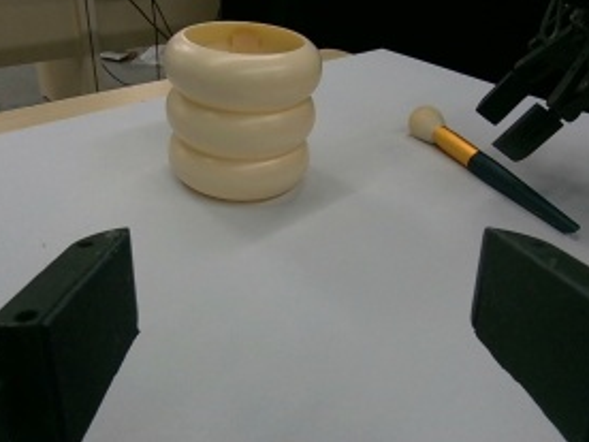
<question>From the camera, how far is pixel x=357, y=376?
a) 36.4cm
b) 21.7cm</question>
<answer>b</answer>
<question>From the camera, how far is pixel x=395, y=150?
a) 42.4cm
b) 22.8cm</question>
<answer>a</answer>
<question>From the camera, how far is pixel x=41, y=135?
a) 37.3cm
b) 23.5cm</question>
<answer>a</answer>
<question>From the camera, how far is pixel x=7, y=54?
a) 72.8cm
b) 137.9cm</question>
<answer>b</answer>
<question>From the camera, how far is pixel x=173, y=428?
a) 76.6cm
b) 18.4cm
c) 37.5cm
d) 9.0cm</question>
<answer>b</answer>
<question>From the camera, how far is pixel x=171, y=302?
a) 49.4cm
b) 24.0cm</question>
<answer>b</answer>
